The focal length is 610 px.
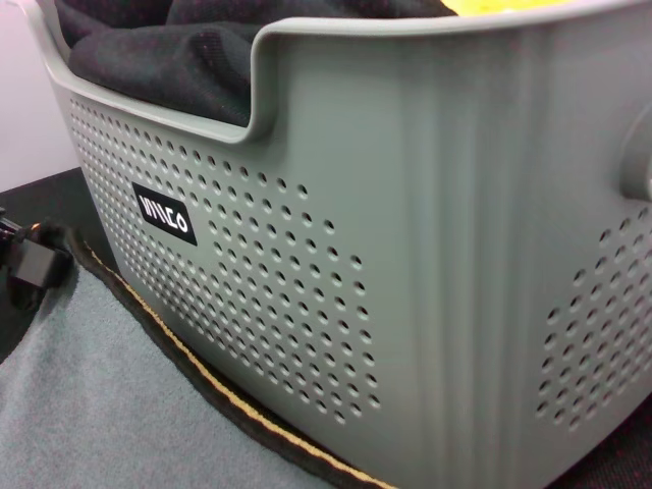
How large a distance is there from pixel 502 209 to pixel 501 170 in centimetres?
1.2

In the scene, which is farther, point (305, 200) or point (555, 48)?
point (305, 200)

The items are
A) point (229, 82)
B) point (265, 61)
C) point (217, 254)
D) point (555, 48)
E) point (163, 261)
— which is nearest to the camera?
point (555, 48)

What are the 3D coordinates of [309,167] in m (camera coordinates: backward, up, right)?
(-0.194, 0.025, -0.008)

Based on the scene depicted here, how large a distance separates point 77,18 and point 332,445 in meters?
0.246

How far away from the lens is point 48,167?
67.9cm

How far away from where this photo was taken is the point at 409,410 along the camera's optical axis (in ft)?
0.717

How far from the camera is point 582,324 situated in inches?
8.26

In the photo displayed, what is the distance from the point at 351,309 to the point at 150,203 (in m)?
0.137

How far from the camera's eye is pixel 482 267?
17.6 cm

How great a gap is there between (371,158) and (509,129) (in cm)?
3.9

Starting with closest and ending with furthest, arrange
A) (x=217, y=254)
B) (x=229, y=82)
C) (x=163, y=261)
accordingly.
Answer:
(x=229, y=82), (x=217, y=254), (x=163, y=261)

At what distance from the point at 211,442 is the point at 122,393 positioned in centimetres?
6.4

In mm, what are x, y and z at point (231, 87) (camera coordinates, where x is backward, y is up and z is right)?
(-223, 58, -37)

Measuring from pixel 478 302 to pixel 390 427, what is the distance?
7.3cm

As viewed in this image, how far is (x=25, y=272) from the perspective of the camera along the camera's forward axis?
0.397 metres

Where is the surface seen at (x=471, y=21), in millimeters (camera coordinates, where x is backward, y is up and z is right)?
(-141, 51, 31)

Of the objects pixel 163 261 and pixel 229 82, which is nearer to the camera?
pixel 229 82

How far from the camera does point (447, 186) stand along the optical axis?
16.6 centimetres

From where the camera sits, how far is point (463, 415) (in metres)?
0.208

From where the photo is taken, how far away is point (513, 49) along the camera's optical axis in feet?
0.475

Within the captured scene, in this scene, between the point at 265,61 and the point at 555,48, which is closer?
the point at 555,48

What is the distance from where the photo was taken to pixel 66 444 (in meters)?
0.304
